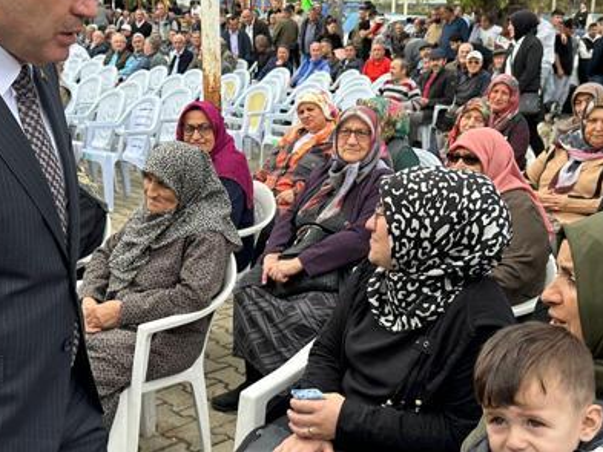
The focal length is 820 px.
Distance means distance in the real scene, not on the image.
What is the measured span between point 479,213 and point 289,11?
13.7 m

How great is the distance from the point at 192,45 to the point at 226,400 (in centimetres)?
963

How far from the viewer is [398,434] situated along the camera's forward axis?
197cm

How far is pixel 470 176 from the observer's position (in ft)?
6.95

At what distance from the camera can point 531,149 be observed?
309 inches

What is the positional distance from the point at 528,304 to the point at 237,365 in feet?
5.16

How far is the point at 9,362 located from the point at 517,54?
7760 millimetres

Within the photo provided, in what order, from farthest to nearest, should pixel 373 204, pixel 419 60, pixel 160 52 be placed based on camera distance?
1. pixel 160 52
2. pixel 419 60
3. pixel 373 204

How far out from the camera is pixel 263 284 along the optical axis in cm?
358

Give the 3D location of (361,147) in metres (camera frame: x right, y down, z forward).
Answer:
(0.28, -0.36, 3.78)

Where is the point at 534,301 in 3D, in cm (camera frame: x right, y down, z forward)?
(90, 29, 316)

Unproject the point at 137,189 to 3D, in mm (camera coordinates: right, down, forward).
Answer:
(-1581, -354, 7890)

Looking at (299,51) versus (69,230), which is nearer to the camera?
(69,230)

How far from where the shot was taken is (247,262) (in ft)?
14.7

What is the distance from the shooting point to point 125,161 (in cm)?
724

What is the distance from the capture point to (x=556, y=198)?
15.4ft

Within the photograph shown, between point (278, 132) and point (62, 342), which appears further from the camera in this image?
point (278, 132)

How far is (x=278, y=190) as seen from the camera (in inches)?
189

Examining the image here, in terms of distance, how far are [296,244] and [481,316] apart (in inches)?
67.5

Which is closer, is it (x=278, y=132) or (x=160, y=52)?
(x=278, y=132)

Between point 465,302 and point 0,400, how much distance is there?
1130mm

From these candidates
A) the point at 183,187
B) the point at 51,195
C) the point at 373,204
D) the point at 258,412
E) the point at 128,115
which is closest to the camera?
the point at 51,195

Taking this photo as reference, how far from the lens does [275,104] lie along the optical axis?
8.35 metres
